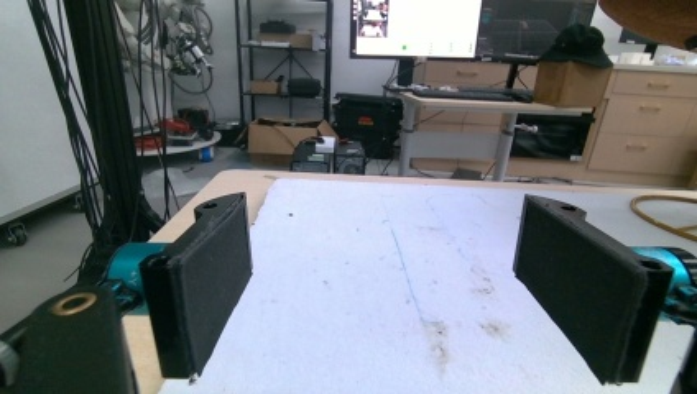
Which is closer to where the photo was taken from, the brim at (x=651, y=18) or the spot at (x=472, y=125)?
The brim at (x=651, y=18) is nearer the lens.
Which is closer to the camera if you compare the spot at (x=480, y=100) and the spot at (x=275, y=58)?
The spot at (x=480, y=100), by the look of it.
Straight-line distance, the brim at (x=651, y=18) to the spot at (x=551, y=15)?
1.72m or so.
